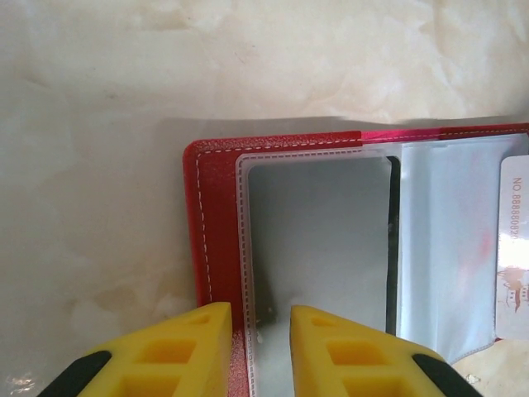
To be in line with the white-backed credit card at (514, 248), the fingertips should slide 4.3 in right.
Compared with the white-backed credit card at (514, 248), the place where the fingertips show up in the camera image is lower.
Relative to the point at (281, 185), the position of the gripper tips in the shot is lower.
